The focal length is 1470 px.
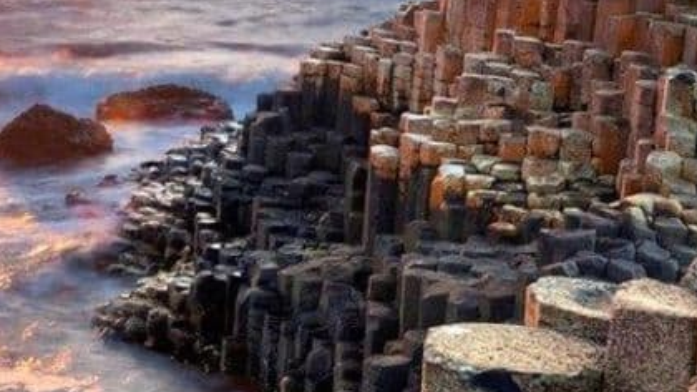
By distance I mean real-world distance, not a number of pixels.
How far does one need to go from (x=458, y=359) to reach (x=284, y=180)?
11.1 m

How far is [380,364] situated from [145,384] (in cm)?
437

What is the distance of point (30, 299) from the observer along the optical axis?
16.7 m

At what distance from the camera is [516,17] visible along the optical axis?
16821 mm

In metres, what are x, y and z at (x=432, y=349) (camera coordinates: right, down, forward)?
(0.37, 0.67, 6.44)

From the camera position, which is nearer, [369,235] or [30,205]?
[369,235]

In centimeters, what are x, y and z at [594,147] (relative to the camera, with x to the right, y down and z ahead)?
(218, -43, 1306)

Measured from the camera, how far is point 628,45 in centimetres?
1485

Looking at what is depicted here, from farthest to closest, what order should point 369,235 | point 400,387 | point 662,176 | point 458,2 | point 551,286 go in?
1. point 458,2
2. point 369,235
3. point 662,176
4. point 400,387
5. point 551,286

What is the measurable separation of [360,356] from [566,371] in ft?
17.2

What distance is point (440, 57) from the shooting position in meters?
16.7

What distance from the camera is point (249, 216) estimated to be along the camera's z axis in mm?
17027

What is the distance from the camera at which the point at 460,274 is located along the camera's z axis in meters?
10.7

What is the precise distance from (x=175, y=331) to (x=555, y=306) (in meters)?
7.82

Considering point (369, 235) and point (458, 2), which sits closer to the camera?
point (369, 235)

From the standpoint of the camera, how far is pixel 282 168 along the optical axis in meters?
17.8

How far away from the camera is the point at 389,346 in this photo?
35.0 feet

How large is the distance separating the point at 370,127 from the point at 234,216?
191cm

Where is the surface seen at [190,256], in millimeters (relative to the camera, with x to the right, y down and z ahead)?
(-1888, 723, 17512)

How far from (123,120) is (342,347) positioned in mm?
20517

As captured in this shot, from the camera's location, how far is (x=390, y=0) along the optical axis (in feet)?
229

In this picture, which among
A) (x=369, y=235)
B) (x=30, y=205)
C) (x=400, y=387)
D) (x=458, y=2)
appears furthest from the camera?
(x=30, y=205)

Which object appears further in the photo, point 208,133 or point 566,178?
point 208,133
